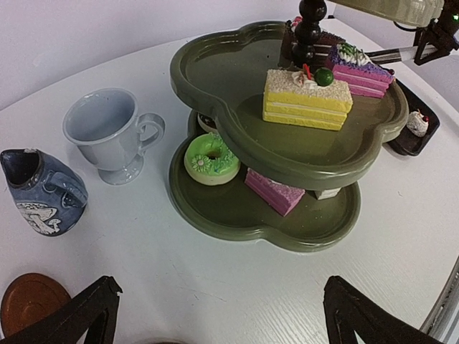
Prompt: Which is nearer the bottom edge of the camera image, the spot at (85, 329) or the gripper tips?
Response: the spot at (85, 329)

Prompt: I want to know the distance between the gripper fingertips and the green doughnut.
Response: 193 mm

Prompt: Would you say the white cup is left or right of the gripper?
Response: left

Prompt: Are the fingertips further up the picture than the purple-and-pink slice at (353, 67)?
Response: no

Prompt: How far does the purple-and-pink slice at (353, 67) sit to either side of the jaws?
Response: right by 122 mm

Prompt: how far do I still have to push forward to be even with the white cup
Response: 210 mm

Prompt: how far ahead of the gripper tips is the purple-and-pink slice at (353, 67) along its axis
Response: 152 mm

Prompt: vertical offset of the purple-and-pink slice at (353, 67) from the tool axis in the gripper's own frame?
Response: up by 90 mm

